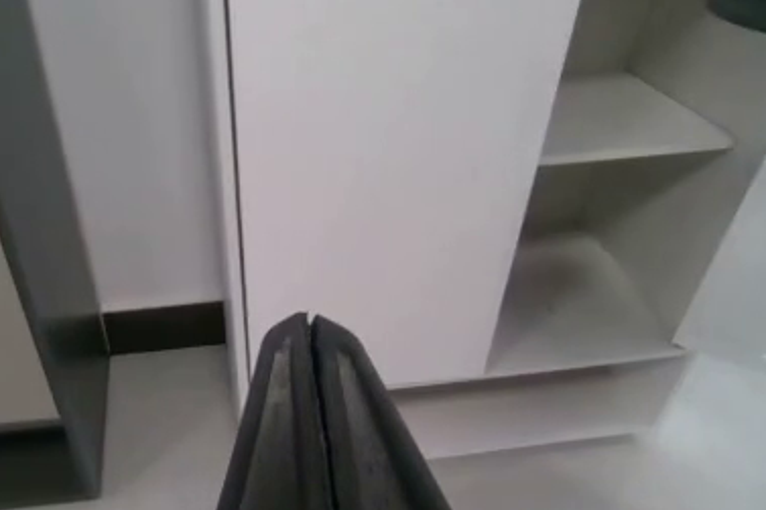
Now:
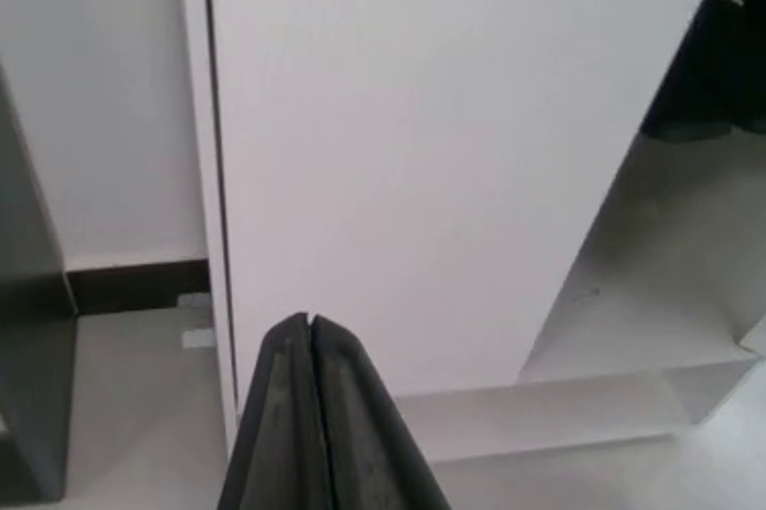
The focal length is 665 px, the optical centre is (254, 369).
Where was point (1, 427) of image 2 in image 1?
[55, 415]
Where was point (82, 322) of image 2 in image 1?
[113, 360]
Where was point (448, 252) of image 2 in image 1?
[411, 253]
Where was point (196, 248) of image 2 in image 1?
[213, 290]
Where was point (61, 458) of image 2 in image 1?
[98, 463]
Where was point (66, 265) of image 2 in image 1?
[102, 307]
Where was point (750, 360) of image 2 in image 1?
[683, 356]
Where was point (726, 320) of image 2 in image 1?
[658, 323]
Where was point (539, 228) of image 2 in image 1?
[480, 231]
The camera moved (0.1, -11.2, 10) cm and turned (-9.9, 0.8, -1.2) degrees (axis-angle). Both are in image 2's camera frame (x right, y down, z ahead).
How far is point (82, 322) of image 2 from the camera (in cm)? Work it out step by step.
Same point in image 1: (113, 360)
Lens distortion: small
Without the rotation = (113, 360) rotated by (9.9, -0.8, 1.2) degrees = (102, 240)
Disparity in y = 240 - 322 = -82 px
Pixels from centre = 240 - 369 = -129 px
Depth = (focal length * move down - pixels from centre * move ahead) / disparity = (665 * (-11.2) - (-129) * 10) / (-82) = (-7448 - (-1290)) / (-82) = -6158 / (-82) = 75.1 cm
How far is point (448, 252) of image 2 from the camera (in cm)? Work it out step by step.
Same point in image 1: (411, 253)
Lens distortion: small
Without the rotation = (411, 253) rotated by (9.9, -0.8, 1.2) degrees = (412, 134)
Disparity in y = 134 - 252 = -118 px
Pixels from centre = 134 - 369 = -235 px
Depth = (focal length * move down - pixels from centre * move ahead) / disparity = (665 * (-11.2) - (-235) * 10) / (-118) = (-7448 - (-2350)) / (-118) = -5098 / (-118) = 43.2 cm
